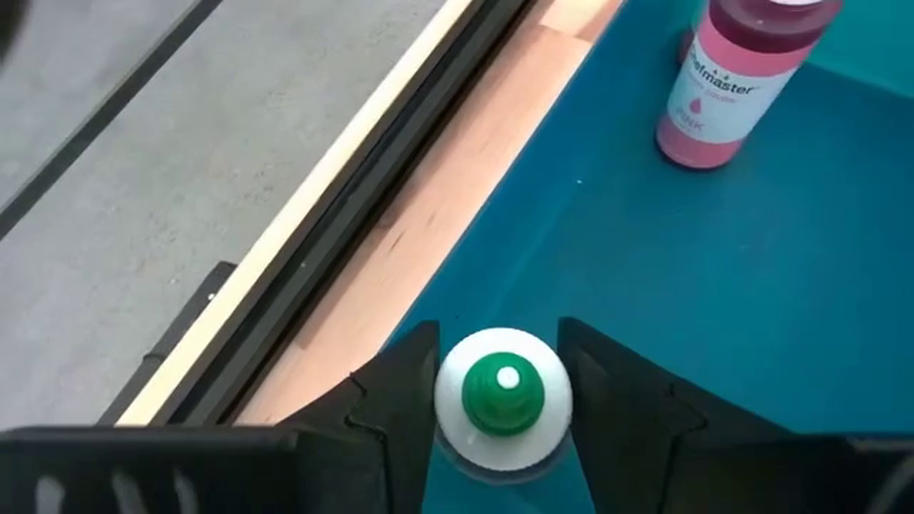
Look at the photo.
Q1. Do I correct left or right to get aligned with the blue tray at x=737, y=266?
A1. right

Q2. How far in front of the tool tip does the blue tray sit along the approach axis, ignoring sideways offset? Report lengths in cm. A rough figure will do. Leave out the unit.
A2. 8

